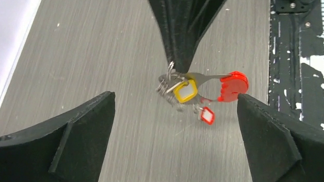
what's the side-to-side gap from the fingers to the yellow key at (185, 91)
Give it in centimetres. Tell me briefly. 0.9 cm right, roughly.
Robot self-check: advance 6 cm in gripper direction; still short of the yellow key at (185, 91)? No.
